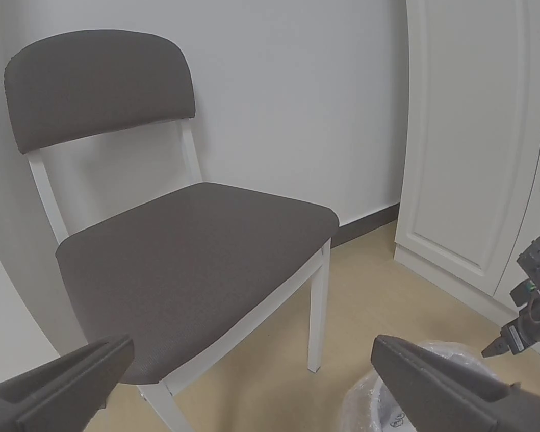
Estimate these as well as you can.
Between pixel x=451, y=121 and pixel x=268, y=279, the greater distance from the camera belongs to pixel x=451, y=121.
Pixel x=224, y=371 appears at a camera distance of 62.2 centimeters.
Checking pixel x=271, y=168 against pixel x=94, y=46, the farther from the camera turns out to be pixel x=271, y=168.
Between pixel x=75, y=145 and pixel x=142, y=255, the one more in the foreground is pixel x=142, y=255.
